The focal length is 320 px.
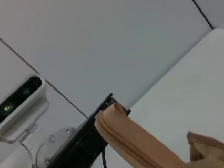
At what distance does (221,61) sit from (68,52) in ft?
1.132

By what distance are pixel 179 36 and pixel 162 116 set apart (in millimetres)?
235

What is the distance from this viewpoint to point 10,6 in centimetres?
69.4

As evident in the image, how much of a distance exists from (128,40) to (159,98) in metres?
0.162

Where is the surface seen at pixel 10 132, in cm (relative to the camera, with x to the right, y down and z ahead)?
(-10.8, 5.2, 34.6)

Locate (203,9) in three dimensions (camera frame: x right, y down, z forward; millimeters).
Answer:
(222, -182, 768)

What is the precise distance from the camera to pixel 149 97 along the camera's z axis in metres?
0.772

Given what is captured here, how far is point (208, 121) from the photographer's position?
57.2cm

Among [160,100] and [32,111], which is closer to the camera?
[32,111]

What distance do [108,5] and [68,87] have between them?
21.7 centimetres

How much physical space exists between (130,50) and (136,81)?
8.2 centimetres

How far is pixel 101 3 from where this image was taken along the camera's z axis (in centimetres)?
73.9

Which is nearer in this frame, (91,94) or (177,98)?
(177,98)

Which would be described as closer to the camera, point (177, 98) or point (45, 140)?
point (45, 140)

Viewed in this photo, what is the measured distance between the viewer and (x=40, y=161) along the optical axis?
0.340 meters

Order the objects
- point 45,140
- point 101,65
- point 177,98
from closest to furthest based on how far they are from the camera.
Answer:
point 45,140, point 177,98, point 101,65

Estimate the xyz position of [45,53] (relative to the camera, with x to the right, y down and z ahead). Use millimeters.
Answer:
(-152, -69, 742)

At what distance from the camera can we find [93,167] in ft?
2.394

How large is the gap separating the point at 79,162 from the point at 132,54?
0.548m

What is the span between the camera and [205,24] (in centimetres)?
81.1

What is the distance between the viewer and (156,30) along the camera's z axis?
2.585ft

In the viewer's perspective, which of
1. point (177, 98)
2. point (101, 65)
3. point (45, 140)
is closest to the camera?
point (45, 140)

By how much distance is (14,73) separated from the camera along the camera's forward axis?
2.424ft
